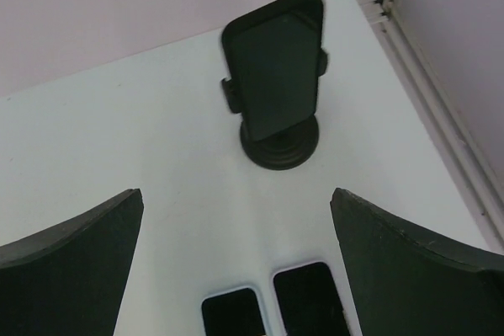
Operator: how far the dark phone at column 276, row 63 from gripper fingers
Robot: 13.3 cm.
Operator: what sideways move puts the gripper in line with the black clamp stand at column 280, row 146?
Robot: 5.8 cm to the right.
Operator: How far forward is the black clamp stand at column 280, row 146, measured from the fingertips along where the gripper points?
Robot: 21.1 cm.
